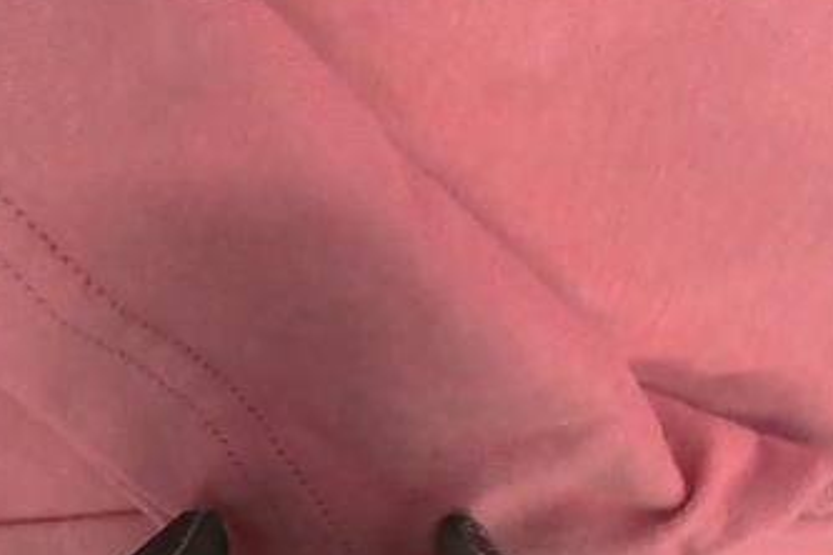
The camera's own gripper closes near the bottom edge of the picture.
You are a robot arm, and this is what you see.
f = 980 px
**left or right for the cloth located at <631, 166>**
right

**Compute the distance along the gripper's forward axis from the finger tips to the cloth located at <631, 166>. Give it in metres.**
0.034 metres along the approach axis.

